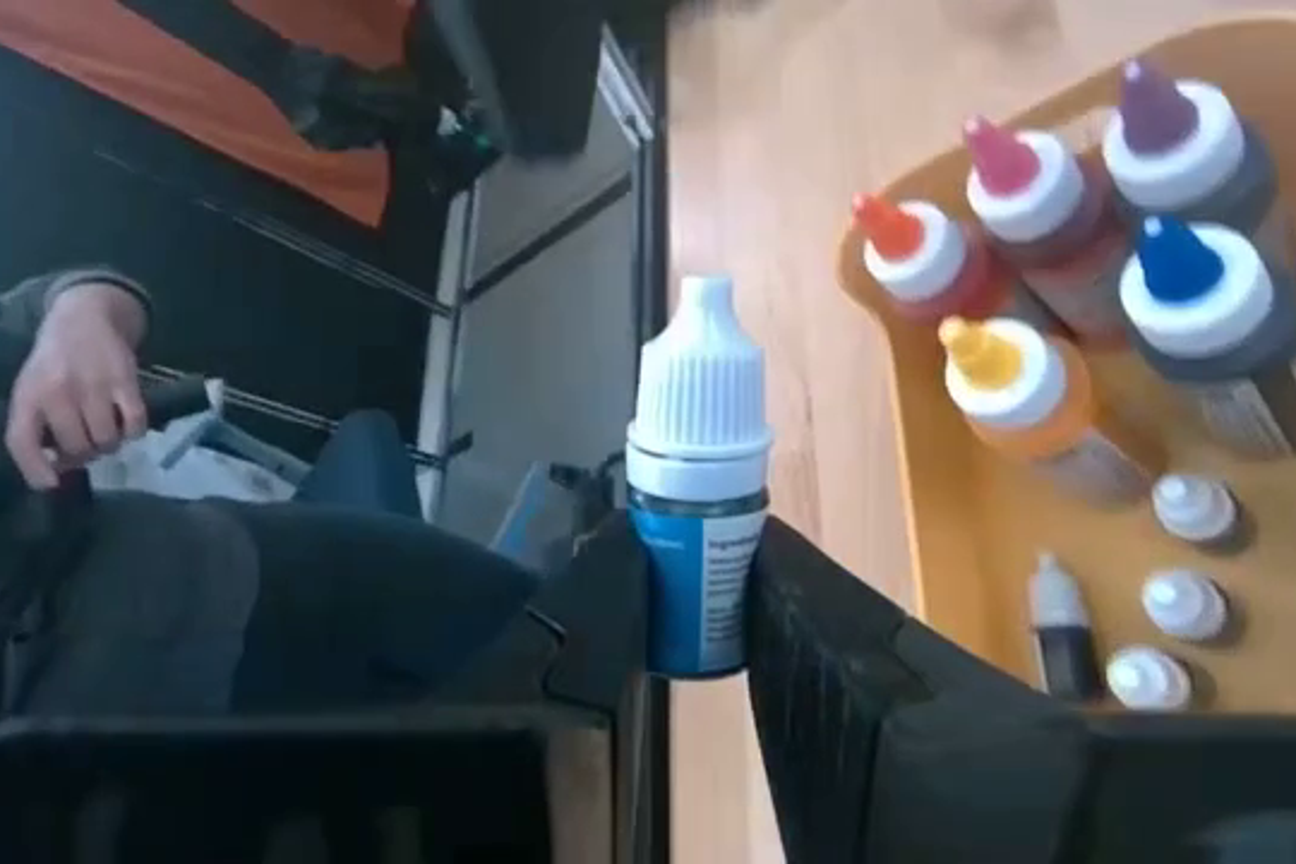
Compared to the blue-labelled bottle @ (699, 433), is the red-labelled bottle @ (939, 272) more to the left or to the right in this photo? right
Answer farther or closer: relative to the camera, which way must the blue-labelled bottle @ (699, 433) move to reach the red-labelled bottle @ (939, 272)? farther
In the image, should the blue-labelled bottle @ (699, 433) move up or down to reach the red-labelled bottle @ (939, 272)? up
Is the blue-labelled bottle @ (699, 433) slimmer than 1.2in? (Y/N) Y
